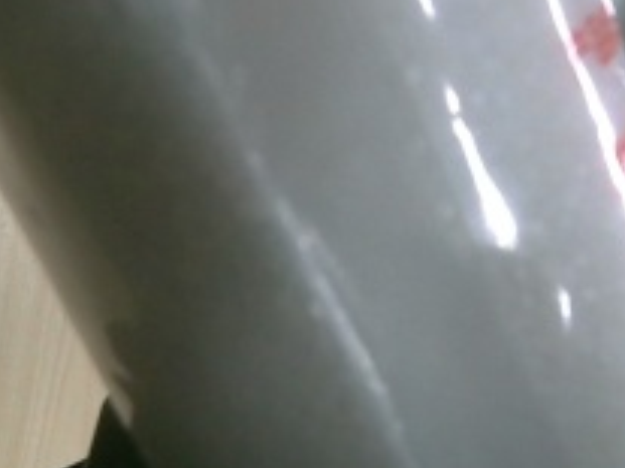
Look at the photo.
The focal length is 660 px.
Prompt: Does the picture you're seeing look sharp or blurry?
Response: Blurry.

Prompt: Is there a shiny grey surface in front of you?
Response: Yes, there is.

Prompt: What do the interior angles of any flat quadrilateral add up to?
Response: They add up to 360 degrees.

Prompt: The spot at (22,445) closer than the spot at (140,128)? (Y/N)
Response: N.

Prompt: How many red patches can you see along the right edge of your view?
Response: Two.

